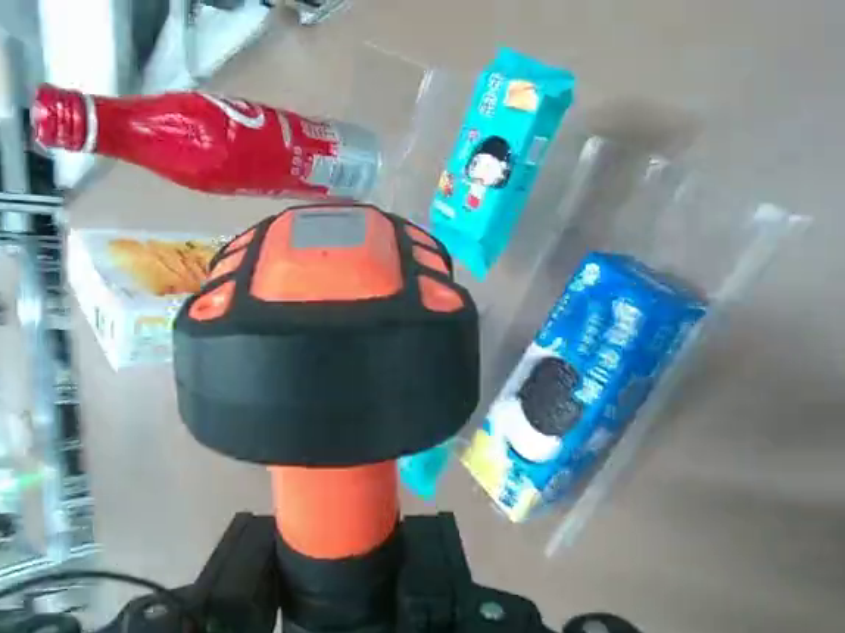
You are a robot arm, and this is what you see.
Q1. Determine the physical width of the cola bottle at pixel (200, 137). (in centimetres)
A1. I'd say 4.8 centimetres.

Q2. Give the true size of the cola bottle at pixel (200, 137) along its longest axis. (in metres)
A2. Best guess, 0.183 metres.

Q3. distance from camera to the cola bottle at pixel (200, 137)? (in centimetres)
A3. That's 28.7 centimetres.

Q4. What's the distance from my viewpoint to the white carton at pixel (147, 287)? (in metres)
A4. It's about 0.308 metres away.

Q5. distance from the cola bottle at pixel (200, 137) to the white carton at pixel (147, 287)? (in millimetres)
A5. Roughly 84 millimetres in a straight line.

